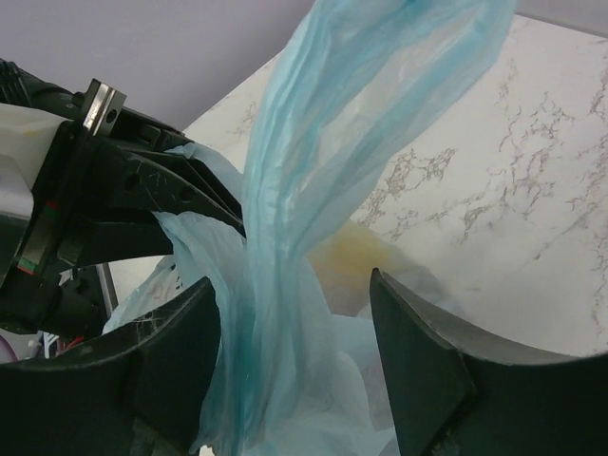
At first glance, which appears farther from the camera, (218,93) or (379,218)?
(218,93)

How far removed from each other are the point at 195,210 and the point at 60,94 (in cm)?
7.9

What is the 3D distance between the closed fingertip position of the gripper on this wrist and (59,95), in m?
0.136

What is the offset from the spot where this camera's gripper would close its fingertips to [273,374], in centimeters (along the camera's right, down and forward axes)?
(-0.9, 3.3, -1.3)

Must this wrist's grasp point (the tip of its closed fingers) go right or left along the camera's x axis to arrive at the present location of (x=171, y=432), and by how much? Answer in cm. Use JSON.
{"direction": "left", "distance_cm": 3.0}

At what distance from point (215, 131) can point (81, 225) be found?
1.837 ft

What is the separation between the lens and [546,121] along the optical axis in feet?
1.351

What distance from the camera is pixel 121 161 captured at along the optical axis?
0.139 meters

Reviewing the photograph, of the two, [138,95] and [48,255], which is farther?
[138,95]

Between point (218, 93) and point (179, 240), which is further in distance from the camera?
point (218, 93)

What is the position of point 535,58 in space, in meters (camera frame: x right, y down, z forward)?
(0.293, -0.215, 0.463)

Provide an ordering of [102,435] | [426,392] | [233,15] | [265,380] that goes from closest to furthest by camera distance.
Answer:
[102,435] → [426,392] → [265,380] → [233,15]

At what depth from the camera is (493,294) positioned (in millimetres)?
346

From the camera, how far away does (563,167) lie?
37.8cm

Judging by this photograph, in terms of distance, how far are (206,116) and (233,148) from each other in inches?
5.41

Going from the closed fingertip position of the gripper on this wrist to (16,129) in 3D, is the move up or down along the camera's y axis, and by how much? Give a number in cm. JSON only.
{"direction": "up", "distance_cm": 5.2}

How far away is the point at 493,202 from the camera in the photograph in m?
0.390

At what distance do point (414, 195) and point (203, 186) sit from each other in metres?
0.294

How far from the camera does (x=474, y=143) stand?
0.435m

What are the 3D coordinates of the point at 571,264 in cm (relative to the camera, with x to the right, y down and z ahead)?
(24.3, 3.2, 33.1)

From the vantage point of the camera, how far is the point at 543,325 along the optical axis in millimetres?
316

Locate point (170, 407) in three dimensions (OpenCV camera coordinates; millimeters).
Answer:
(-32, 43, 90)

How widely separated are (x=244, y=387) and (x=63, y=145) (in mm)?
112

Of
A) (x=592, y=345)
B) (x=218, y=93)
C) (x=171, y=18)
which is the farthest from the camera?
(x=218, y=93)

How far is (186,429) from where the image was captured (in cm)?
10.2

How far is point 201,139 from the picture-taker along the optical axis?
675mm

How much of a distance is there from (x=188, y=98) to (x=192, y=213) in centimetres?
64.6
